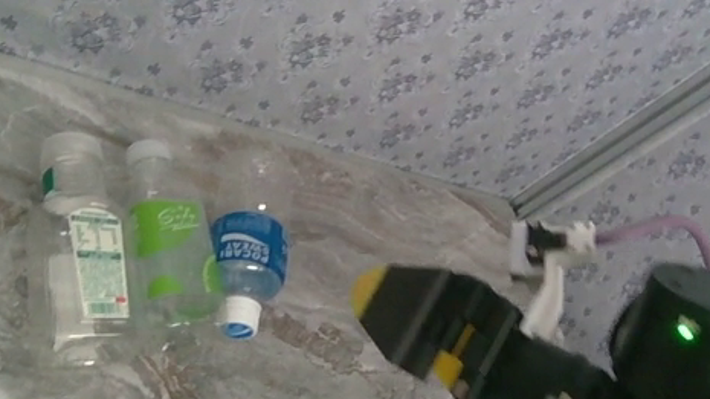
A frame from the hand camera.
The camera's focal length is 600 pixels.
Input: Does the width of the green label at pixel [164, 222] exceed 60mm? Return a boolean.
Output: False
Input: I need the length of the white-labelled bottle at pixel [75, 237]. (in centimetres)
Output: My estimate is 15.9cm.
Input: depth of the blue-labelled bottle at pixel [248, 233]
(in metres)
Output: Roughly 0.453m from the viewpoint.
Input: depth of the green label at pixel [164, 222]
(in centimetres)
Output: Roughly 41.2cm from the viewpoint.
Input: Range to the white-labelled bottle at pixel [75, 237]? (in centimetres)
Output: The camera is 36.3cm from the white-labelled bottle at pixel [75, 237].
